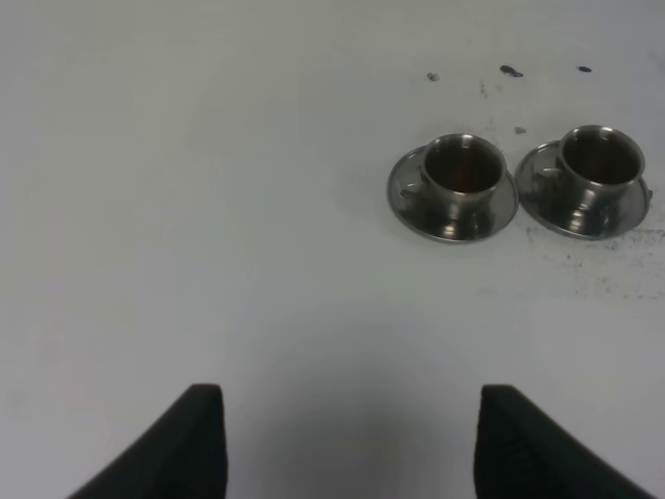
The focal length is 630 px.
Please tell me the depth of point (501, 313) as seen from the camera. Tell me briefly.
Maybe 0.412 m.
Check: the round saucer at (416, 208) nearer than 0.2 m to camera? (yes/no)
No
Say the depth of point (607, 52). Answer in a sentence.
It's about 0.572 m away.
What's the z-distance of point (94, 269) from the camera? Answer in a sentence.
Point (94, 269) sits about 0.423 m away.
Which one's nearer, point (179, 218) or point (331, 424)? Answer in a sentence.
Point (331, 424) is closer to the camera.
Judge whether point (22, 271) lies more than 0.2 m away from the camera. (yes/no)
Yes
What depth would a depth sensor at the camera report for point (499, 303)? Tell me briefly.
Looks like 0.416 m.
